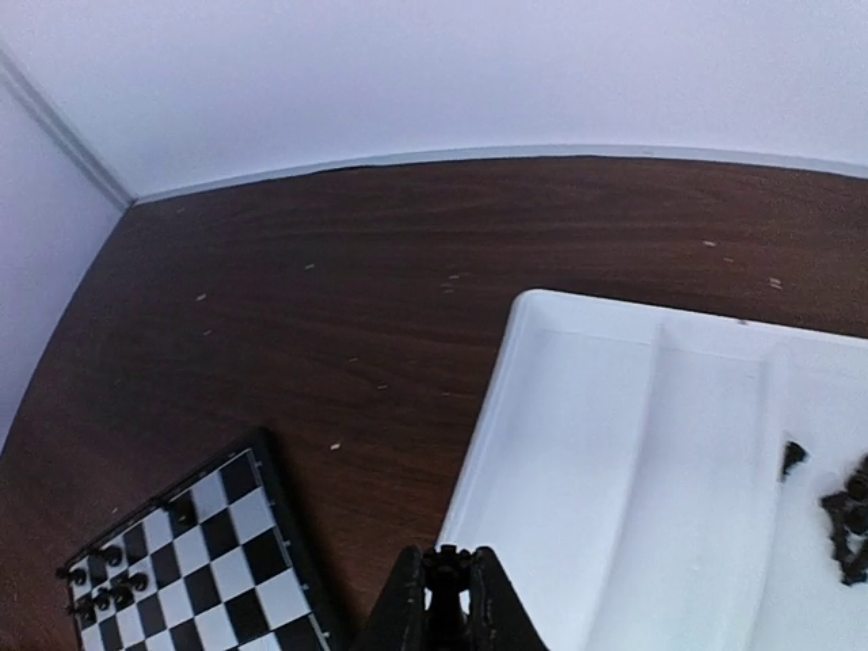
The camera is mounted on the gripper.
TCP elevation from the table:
16.9 centimeters
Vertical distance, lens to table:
27.2 centimeters
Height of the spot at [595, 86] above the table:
5.5 centimeters
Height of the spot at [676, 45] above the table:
9.6 centimeters
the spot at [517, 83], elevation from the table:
6.3 centimeters
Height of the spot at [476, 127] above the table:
1.6 centimeters
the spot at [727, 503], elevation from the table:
0.0 centimeters
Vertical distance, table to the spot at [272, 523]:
1.6 centimeters
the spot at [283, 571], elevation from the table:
1.6 centimeters
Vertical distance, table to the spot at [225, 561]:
1.6 centimeters
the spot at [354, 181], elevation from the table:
0.0 centimeters
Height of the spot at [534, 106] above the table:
3.6 centimeters
